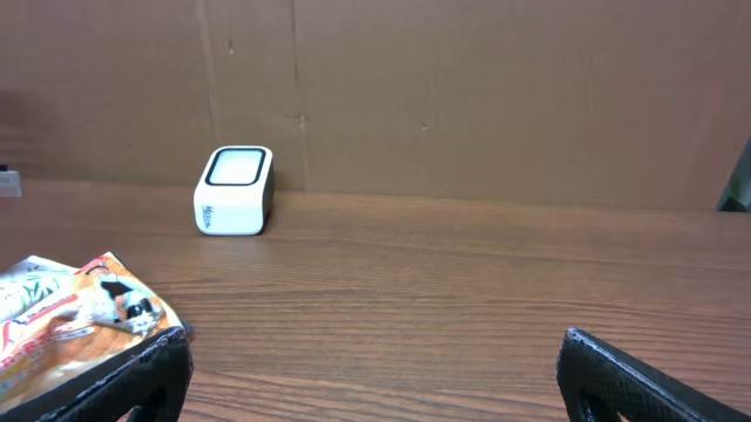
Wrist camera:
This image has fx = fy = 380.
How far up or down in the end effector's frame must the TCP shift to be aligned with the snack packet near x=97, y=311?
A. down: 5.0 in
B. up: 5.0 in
A. down: 5.0 in
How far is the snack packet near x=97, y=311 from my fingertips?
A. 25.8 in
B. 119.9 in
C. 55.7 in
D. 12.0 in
D. 12.0 in
